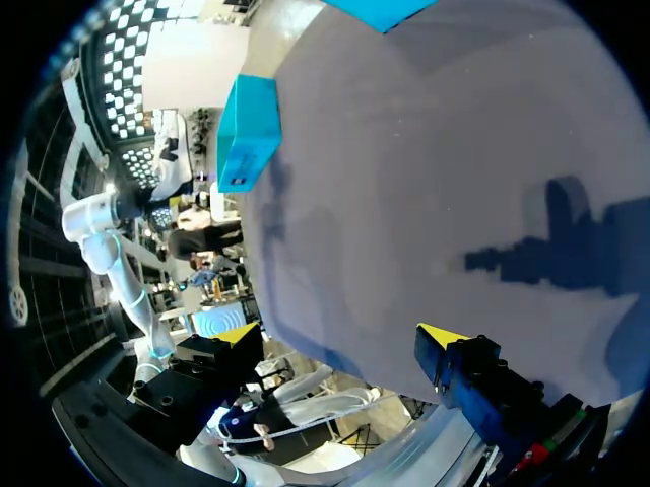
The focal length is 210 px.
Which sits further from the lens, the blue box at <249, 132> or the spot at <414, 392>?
The blue box at <249, 132> lies farther out.
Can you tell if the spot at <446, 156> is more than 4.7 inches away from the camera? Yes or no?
Yes
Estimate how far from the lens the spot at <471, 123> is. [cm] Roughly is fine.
Approximately 18 centimeters.
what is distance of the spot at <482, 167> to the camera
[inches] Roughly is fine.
That's 7 inches.
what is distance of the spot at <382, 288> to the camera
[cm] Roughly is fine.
The camera is 34 centimeters from the spot at <382, 288>.
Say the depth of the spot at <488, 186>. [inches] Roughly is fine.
The spot at <488, 186> sits about 8 inches away.
